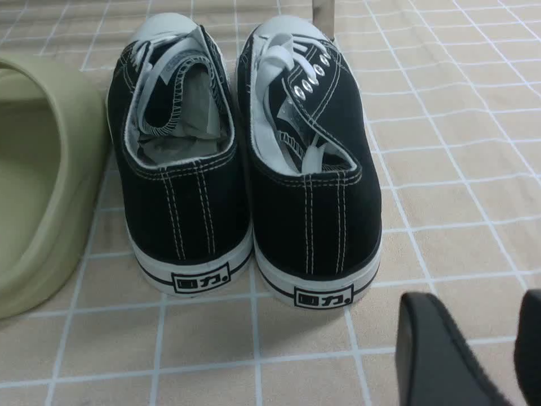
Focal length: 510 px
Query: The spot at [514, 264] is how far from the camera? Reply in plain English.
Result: About 289 mm.
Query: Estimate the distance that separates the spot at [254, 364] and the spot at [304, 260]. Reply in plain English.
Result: approx 57 mm
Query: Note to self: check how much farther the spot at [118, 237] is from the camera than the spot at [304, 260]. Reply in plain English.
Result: The spot at [118, 237] is farther by 69 mm.
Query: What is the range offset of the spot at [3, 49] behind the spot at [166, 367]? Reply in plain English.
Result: The spot at [3, 49] sits 262 mm further back.
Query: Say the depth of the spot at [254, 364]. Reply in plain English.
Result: 250 mm, roughly.
